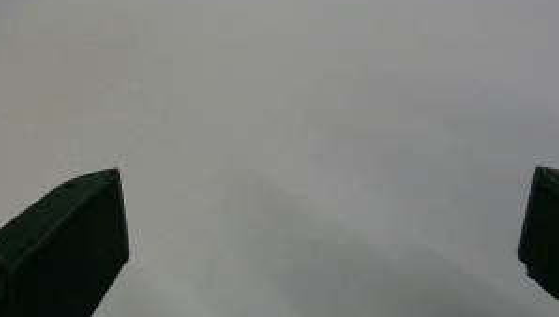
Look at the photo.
Operator: Is the spot at pixel x=415, y=132 nearer to the camera than the spot at pixel x=59, y=199, or the other way round?
(a) the spot at pixel x=415, y=132 (b) the spot at pixel x=59, y=199
Robot: b
Operator: What is the depth value of the spot at pixel x=226, y=257?
(a) 8.8 centimetres (b) 3.6 centimetres (c) 13.9 centimetres (d) 5.6 centimetres
Robot: c
Operator: Between the spot at pixel x=334, y=207 and the spot at pixel x=436, y=79, which is nearer the lens?
(a) the spot at pixel x=436, y=79 (b) the spot at pixel x=334, y=207
Robot: b
Operator: 6 centimetres: is the spot at pixel x=346, y=182 farther than that from the camera?
(a) Yes (b) No
Robot: a
Operator: Need depth of the spot at pixel x=340, y=218 from the camera.
(a) 14.1 centimetres (b) 21.3 centimetres (c) 6.2 centimetres (d) 9.4 centimetres
Robot: a
